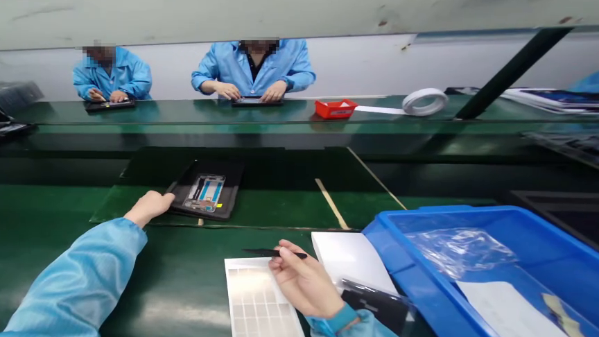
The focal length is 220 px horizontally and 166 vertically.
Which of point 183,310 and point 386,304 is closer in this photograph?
point 183,310

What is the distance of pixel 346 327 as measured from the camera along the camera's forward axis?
30.7cm

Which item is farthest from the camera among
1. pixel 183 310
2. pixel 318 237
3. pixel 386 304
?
pixel 318 237

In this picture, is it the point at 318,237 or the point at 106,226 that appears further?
the point at 318,237

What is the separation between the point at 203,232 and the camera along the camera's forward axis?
413 millimetres

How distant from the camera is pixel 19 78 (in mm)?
1064

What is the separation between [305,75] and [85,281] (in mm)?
1352

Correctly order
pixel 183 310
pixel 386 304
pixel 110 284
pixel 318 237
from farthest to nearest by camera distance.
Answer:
pixel 318 237
pixel 386 304
pixel 183 310
pixel 110 284

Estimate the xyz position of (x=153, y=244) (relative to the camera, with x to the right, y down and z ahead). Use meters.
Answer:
(-0.280, 0.205, 0.364)

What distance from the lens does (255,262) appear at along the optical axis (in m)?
0.384

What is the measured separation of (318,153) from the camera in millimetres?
768

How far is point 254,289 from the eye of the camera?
345 mm

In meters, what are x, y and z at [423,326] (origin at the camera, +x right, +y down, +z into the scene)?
(0.173, 0.311, 0.401)

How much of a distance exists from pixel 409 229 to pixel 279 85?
3.093ft

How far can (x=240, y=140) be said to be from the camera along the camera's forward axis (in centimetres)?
151.5

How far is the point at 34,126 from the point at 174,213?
1.012 meters

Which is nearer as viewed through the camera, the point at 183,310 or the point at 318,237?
the point at 183,310

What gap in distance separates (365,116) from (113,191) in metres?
1.102

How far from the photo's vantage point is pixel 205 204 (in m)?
0.458

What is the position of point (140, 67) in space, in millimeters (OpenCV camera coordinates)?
(-824, -750, 1041)

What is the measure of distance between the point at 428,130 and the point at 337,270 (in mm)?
1044

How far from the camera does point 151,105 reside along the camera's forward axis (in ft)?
3.893

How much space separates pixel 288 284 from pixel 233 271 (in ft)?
0.299
